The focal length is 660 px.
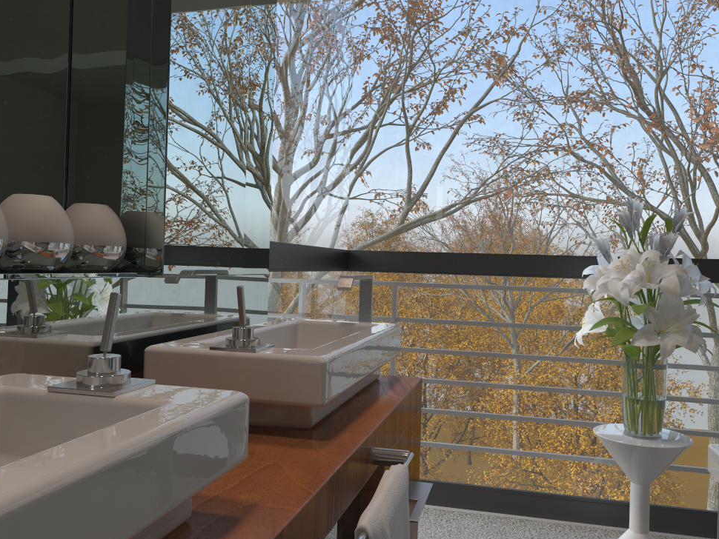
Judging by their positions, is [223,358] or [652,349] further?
[652,349]

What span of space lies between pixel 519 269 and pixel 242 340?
1778 mm

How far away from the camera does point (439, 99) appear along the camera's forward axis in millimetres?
5141

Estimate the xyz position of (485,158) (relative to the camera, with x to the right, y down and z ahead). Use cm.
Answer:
(94, -83, 488)

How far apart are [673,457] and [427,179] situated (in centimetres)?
1356

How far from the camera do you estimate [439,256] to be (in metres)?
2.81

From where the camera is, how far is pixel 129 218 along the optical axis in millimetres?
1357

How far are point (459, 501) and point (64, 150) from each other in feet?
7.02

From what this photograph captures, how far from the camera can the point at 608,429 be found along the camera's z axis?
2.26 m

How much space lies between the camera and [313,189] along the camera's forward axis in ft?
14.2

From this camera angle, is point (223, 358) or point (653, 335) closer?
point (223, 358)

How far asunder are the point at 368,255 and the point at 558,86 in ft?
8.66

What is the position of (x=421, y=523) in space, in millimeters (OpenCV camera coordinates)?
(245, 1008, 2611)

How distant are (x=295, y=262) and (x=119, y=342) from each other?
104 centimetres

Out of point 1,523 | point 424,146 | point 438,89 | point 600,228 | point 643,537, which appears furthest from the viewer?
point 424,146

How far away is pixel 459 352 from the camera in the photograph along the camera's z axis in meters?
7.12

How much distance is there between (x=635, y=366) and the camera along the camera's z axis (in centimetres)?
215

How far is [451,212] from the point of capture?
49.5 feet

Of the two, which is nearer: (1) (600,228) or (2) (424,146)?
(1) (600,228)

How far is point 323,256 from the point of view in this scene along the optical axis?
2547 millimetres

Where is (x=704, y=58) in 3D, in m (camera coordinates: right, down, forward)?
(2.22, -1.36, 4.23)

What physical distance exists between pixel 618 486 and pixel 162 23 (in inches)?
1374

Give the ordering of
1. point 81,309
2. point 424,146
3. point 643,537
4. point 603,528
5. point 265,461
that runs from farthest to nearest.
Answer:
1. point 424,146
2. point 603,528
3. point 643,537
4. point 81,309
5. point 265,461
